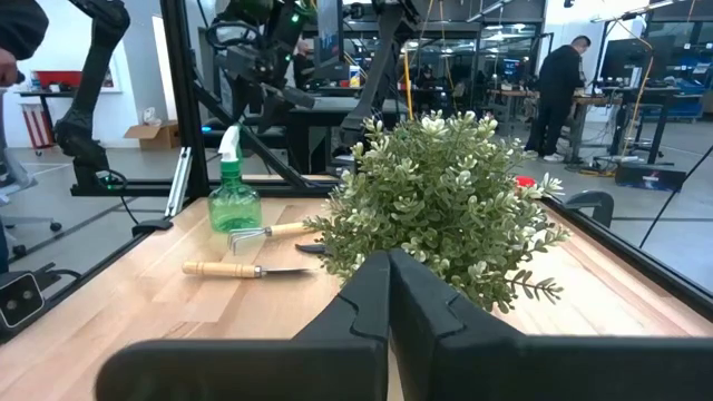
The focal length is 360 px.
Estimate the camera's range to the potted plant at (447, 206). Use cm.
23.8 centimeters
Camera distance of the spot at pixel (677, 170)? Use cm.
352.7 centimeters
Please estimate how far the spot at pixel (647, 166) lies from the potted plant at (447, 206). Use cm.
451.6 centimeters
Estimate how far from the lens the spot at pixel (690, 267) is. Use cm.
218.5 centimeters
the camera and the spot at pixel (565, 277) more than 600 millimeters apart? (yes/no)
no
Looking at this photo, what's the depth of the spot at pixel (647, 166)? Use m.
3.644 meters
